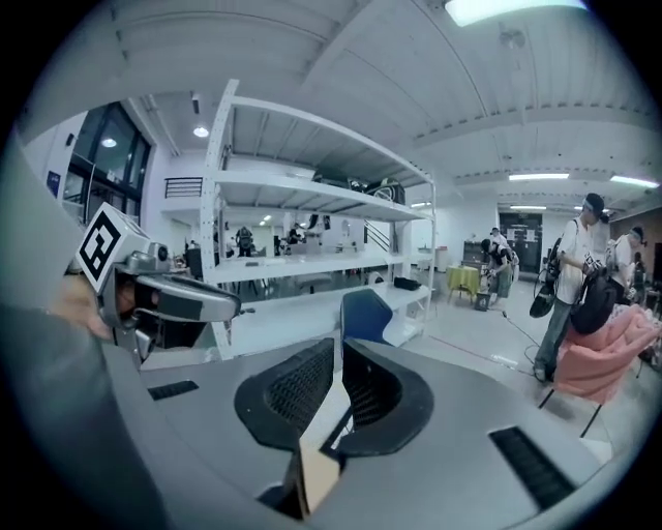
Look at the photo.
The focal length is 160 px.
the depth at the spot at pixel (x=432, y=167)? ~2.65 m
the depth at the spot at pixel (x=326, y=135)? ~0.86 m
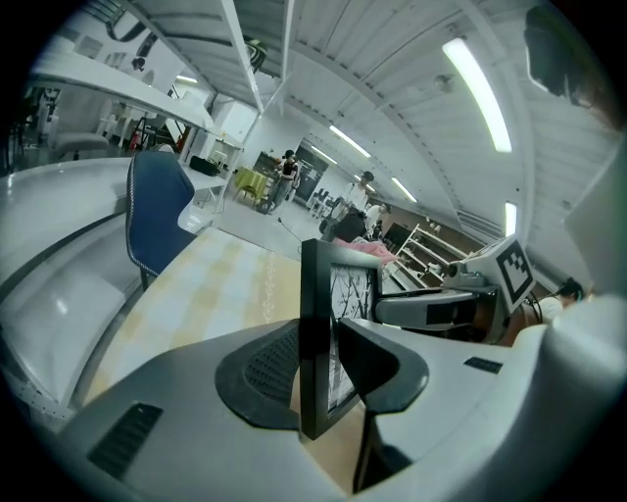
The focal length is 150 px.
the depth at the spot at pixel (x=232, y=320)? ~0.18 m
the depth at the spot at pixel (x=196, y=220)? ~1.27 m
